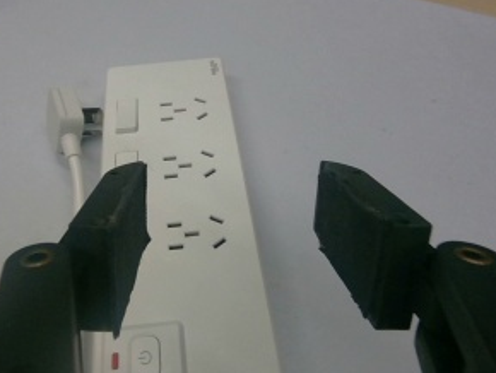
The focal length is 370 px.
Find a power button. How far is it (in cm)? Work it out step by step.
Pixel: (146, 343)
Endpoints: (130, 354), (159, 354)
Span in the image = 159 − 130 = 29 px
True span ≈ 1.3 cm
Distance = focal length × true span / span in the image = 370 × 1.3 / 29 = 16.6 cm
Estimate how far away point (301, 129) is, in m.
0.268
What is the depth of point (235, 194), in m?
0.215
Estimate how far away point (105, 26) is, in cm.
33.8
